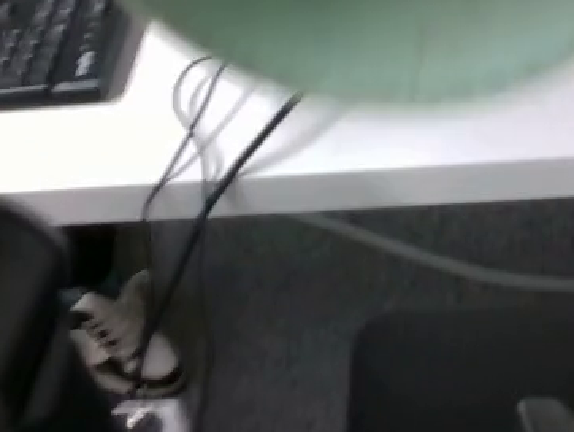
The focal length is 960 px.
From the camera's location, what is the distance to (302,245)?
162.3 centimetres

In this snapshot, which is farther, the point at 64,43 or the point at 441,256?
the point at 441,256

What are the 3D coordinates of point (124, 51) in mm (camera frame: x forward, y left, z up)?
(691, 117, 118)

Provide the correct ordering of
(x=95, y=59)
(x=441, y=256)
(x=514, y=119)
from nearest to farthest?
(x=514, y=119) < (x=95, y=59) < (x=441, y=256)

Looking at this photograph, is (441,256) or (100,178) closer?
(100,178)

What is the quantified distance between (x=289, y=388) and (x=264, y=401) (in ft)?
0.137

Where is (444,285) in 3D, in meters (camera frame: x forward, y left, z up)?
(1.498, -0.247, -0.108)

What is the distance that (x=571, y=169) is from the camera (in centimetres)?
55.8

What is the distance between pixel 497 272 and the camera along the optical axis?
1476mm

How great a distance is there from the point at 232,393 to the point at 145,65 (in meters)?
0.843

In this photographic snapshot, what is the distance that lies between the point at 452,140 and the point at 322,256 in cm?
102.8

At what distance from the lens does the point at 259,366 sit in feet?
4.811

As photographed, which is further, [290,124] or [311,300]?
[311,300]

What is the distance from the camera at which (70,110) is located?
67.0 cm

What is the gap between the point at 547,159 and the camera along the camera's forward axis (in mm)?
554

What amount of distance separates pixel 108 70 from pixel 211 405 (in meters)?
0.863

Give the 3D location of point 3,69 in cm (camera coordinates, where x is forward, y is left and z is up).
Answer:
(68.9, 20.2, 10.5)

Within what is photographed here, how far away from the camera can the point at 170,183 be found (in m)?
0.605

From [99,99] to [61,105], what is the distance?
0.029 m

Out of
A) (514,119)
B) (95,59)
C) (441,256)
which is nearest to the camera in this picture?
(514,119)

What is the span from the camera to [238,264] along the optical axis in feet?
5.327

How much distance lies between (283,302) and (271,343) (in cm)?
8.2

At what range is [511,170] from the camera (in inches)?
22.24
